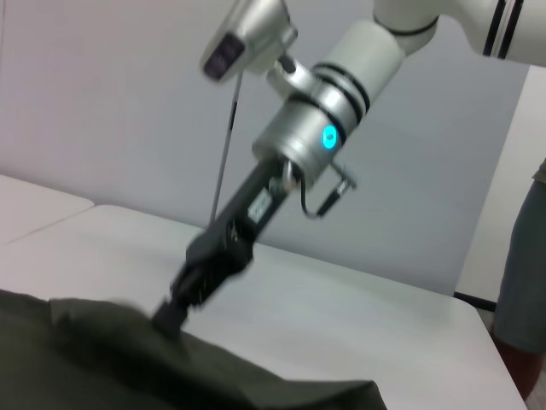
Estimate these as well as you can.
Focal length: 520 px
Looking at this photo, what's the depth of the spot at pixel (18, 325) (m)? Reply in plain English. Looks like 0.444 m.
Looking at this photo, what's the depth of the spot at pixel (77, 129) (m)? Reply in plain English. Looks like 0.815 m.
Looking at this photo, what's the depth of the spot at pixel (53, 64) (m)? Reply in plain English. Looks like 0.796 m.
Looking at this photo, what's the depth of the spot at pixel (119, 107) (m)? Reply in plain English. Looks like 0.793 m.
